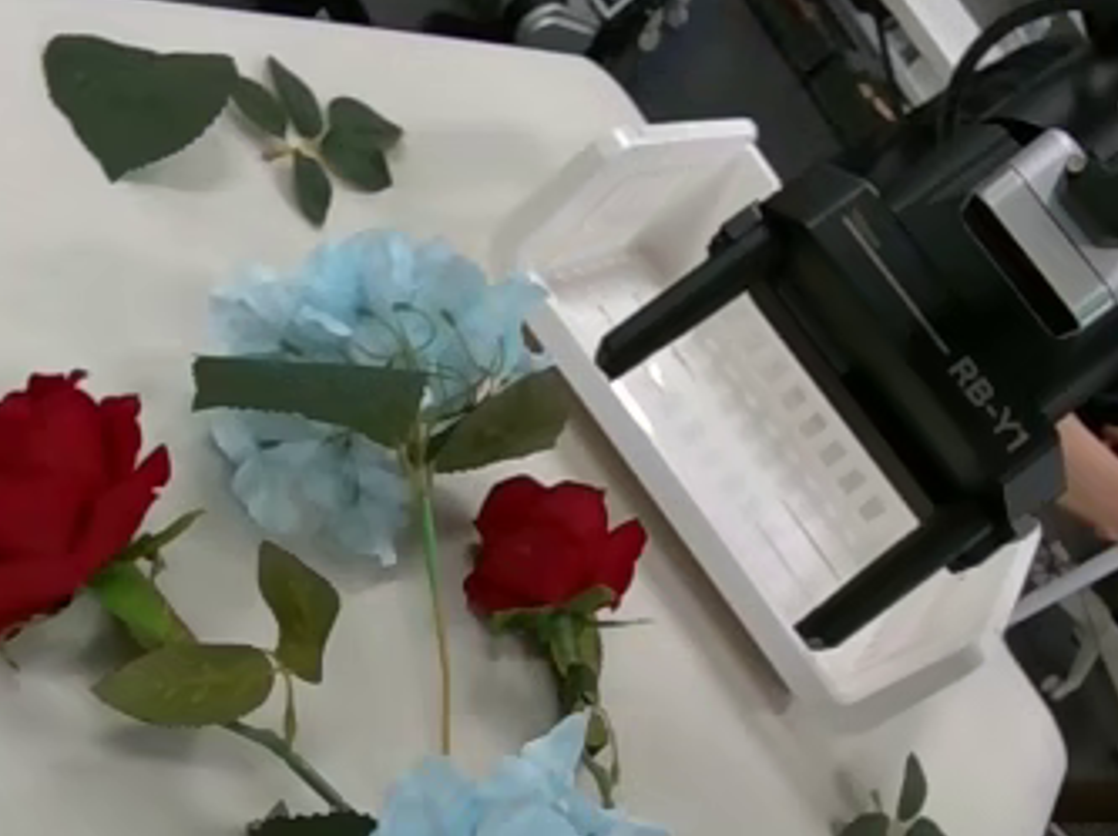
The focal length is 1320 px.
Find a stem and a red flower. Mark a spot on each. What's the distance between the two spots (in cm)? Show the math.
Stem: pixel (421, 478), depth: about 59.8 cm
Red flower: pixel (528, 545), depth: about 60.5 cm
Gap across the image: about 5.7 cm
Depth gap = 60.5 - 59.8 = 0.7 cm
Straight-line distance = sqrt(gap across the image^2 + depth gap^2) = sqrt(5.7^2 + 0.7^2) = 5.7 cm
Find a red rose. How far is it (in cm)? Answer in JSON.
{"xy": [11, 515], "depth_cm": 39.4}
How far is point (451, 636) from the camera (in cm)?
60.5
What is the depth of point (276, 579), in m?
0.44
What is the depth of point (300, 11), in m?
2.32
